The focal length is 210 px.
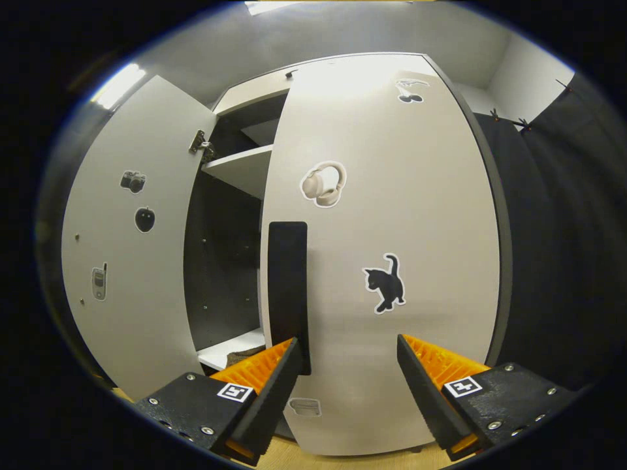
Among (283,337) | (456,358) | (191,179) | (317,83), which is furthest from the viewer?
(191,179)

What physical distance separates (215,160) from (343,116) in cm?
27.2

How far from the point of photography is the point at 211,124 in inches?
14.29

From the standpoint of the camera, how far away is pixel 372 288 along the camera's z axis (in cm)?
18.3

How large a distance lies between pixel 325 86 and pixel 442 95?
182 mm

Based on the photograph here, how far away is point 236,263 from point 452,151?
526 mm

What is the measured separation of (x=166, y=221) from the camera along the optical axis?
298 millimetres

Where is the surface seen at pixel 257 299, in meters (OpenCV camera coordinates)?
(-0.180, 0.223, 0.599)

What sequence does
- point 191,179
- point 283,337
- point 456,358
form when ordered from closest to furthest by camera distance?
point 456,358 → point 283,337 → point 191,179

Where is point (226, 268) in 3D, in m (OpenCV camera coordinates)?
(-0.215, 0.091, 0.476)

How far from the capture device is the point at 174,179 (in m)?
0.30

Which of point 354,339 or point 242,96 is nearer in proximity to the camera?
point 354,339

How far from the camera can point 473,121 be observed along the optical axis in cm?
17.3

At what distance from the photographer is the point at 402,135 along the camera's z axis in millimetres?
200

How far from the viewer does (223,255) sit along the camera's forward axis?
18.40 inches

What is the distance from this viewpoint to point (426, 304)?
165 mm

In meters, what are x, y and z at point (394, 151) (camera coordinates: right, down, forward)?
(0.086, -0.105, 0.200)

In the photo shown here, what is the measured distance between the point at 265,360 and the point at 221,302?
391 millimetres

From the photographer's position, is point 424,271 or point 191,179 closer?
point 424,271

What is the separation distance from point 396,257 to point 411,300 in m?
0.05

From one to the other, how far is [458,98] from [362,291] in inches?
13.05

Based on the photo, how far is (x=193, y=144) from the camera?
1.081 feet

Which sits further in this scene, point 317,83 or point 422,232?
point 317,83
